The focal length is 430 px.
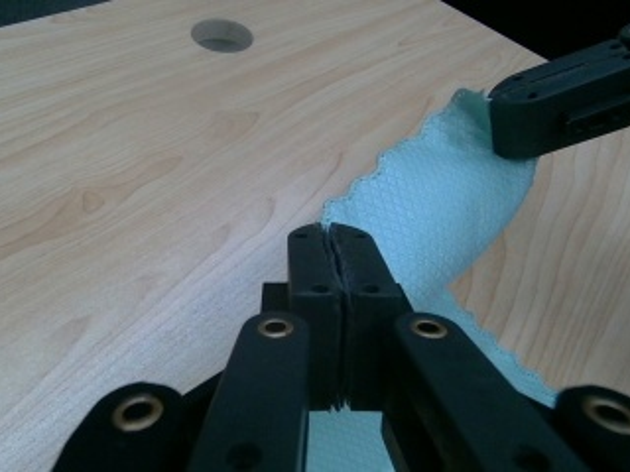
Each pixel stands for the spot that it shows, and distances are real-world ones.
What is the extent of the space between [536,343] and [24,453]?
238 millimetres

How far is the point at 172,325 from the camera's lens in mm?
191

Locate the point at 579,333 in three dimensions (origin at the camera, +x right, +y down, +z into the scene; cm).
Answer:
(14.2, 5.3, 24.0)

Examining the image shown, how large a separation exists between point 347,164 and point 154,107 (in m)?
0.13

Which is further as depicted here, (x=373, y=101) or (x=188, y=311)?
(x=373, y=101)

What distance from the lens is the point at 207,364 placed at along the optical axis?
0.18 metres

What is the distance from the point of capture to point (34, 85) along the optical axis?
0.862ft

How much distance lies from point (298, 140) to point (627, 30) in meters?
0.18

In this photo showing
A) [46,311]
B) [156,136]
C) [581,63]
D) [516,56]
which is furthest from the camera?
[516,56]

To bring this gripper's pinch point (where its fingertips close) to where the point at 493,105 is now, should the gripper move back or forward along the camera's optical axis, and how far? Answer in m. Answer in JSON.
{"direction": "forward", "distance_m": 0.028}

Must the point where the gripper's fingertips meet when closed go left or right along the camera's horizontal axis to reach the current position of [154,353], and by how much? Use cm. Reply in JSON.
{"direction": "left", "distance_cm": 7.1}

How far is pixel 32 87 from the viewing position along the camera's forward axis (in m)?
0.26

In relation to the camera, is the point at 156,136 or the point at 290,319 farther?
the point at 156,136

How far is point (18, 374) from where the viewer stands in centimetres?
16.4

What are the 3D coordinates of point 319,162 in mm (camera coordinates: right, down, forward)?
(3, -47, 277)

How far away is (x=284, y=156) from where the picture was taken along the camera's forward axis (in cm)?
27.3

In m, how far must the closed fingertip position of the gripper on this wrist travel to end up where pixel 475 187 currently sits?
0.06

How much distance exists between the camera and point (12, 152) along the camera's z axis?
22.8 cm

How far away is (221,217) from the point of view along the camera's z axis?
0.766 ft

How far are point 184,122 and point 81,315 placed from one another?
0.14 metres

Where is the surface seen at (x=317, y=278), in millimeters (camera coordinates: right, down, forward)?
(0, 8, 86)

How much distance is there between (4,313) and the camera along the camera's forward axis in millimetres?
177

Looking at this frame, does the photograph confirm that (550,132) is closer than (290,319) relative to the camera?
No

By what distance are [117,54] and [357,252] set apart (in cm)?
28.9

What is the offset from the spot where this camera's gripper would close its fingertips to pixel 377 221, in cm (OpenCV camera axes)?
(1.6, -1.2, 1.0)

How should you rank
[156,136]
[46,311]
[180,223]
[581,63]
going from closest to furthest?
[581,63], [46,311], [180,223], [156,136]

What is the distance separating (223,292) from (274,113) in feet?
0.48
